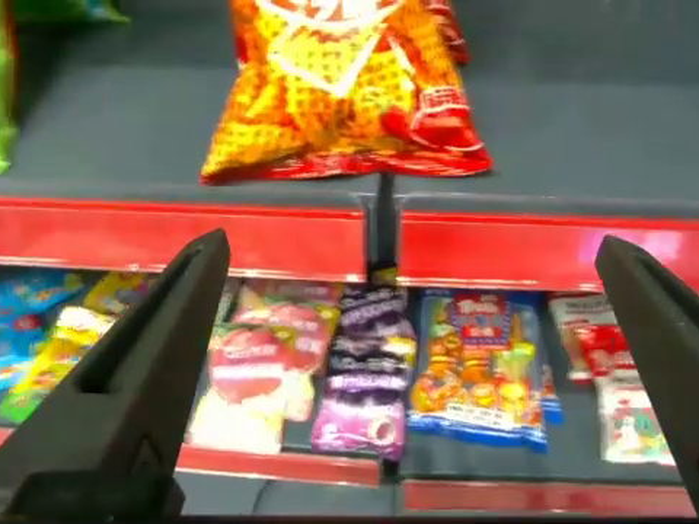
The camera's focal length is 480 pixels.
1. Relative to the camera, is the point at (299, 415) farther off than the point at (8, 249)? Return a boolean.
True
2. Relative to the camera, is the point at (111, 255) farther off than the point at (246, 41)? Return a boolean.
True
3. Can you measure the point at (341, 320) to the point at (8, 249)?
approx 42.3 cm
4. How far is the point at (287, 363) from where the picture was taken?
The camera is 59.6 cm from the point at (287, 363).
5. How far off is the point at (246, 41) from the point at (278, 405)?
43.8 cm
6. depth from camera for the point at (278, 405)
I'd say 57.2 cm.
7. I'd like the distance from the camera to the point at (341, 320).
65.6 cm or so.
